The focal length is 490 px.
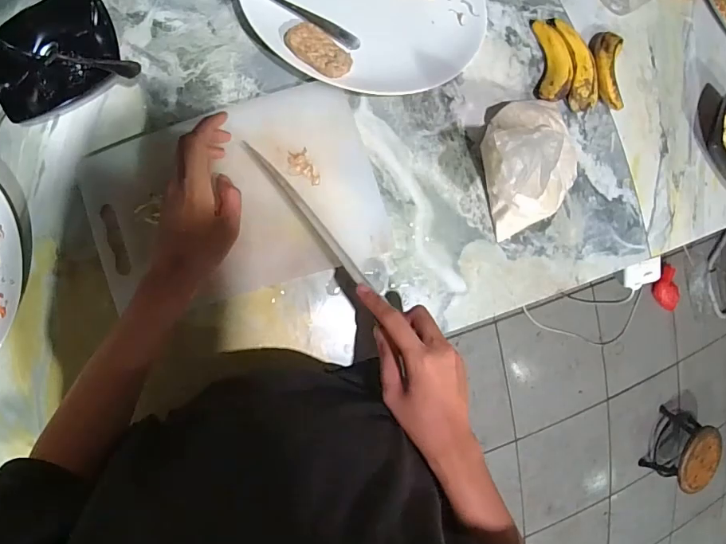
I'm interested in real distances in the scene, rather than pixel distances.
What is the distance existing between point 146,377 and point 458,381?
10.90 inches

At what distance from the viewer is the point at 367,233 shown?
0.501 m

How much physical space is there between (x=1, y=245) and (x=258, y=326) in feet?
0.985

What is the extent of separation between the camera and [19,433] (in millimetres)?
443

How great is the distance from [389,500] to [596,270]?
0.409m

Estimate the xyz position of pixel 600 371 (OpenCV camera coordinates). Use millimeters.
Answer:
(877, 308, 1595)

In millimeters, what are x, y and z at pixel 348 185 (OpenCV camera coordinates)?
(-13, -88, 499)

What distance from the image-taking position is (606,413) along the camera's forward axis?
1.613 meters

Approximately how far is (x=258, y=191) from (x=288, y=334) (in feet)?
0.489

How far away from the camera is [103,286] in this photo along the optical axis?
455 mm

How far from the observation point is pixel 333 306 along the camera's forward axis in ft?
1.656

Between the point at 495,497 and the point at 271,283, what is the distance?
11.94 inches

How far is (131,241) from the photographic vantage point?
457mm

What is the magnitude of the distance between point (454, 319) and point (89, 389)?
1.224ft

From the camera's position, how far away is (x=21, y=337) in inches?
17.39

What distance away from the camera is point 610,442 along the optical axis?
1.634 m

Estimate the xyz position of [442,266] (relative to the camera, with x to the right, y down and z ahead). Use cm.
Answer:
(8.6, -0.7, 52.5)

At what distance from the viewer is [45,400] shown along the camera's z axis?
1.473 feet
